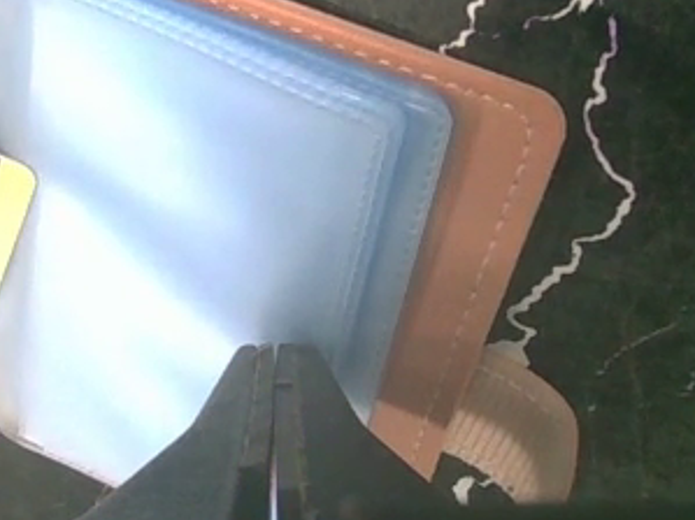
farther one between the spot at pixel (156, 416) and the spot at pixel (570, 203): The spot at pixel (156, 416)
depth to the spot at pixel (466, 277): 5.4 in
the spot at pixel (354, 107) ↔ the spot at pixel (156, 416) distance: 2.7 in
